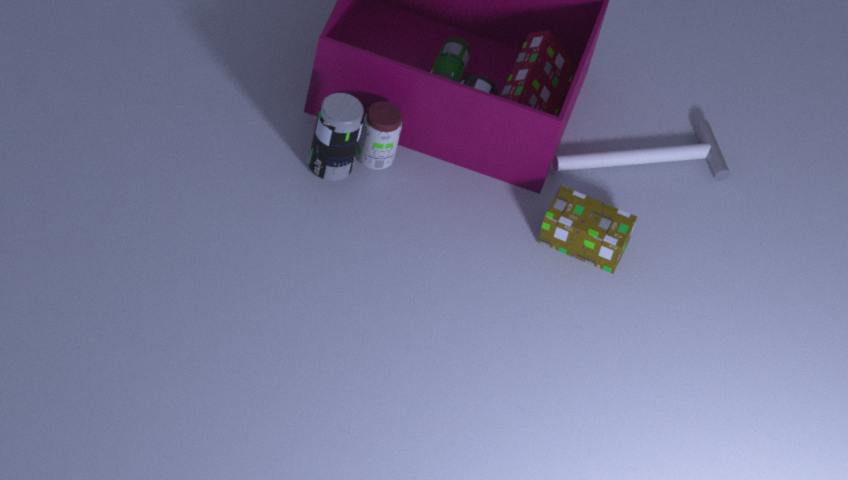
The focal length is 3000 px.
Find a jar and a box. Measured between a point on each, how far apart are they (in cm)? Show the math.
Jar: at (379, 135), depth: about 466.8 cm
Box: at (587, 229), depth: about 464.0 cm
Difference across the image: about 35.4 cm
Depth difference = 466.8 - 464.0 = 2.8 cm
Distance = sqrt(difference across the image^2 + depth difference^2) = sqrt(35.4^2 + 2.8^2) = 35.5 cm
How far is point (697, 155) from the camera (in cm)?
485.3
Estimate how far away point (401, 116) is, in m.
4.676
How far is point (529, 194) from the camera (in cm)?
475.6
